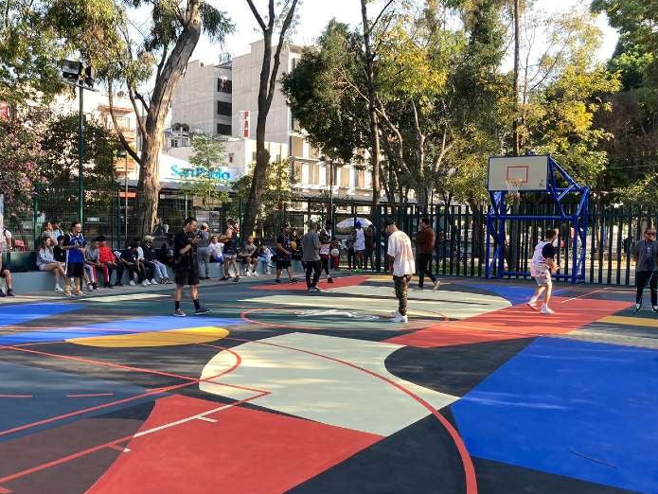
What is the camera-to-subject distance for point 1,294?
14.7 metres

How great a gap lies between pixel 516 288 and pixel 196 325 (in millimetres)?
10587

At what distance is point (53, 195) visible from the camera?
18.2 m

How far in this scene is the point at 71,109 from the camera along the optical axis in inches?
1376

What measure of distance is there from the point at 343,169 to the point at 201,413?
191 feet

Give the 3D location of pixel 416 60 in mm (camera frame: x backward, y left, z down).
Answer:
(-25163, -3415, -7318)

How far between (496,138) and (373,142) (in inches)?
234

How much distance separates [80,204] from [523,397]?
46.9 feet

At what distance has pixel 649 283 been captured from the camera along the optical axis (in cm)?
1852

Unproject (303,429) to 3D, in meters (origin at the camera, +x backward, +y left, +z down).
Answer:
(-5.69, 0.23, 1.64)

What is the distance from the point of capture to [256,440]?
538 cm

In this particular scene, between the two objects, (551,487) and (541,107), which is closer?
(551,487)

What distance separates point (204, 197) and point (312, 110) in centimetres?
754

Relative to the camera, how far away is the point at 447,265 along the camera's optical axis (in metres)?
28.0

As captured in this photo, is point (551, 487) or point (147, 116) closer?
point (551, 487)

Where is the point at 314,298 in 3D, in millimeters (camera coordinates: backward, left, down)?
(-15204, 338, 1233)

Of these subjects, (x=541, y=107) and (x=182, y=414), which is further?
(x=541, y=107)

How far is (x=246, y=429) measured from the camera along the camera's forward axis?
566cm

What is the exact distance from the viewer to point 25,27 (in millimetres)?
20421

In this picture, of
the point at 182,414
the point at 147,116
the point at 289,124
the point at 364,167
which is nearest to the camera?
the point at 182,414

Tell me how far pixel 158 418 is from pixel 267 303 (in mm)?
8351

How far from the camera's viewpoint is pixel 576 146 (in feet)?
97.5

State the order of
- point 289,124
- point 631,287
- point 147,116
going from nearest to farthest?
point 631,287
point 147,116
point 289,124
